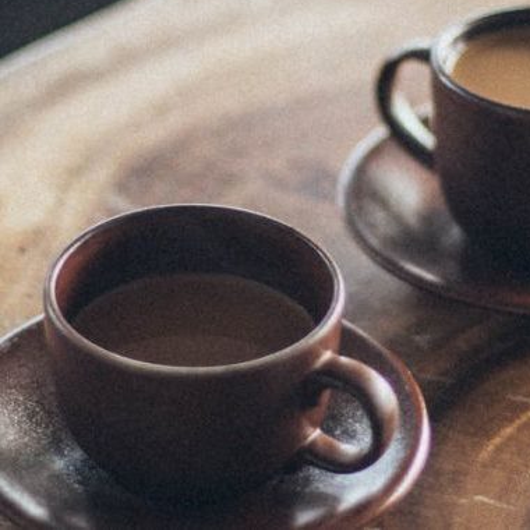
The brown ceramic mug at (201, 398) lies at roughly 53.8 cm from the camera.
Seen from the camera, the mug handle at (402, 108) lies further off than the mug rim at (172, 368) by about 21.3 cm.
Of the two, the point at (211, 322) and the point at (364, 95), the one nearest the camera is the point at (211, 322).
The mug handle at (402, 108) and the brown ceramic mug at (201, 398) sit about 23.4 cm from each other.
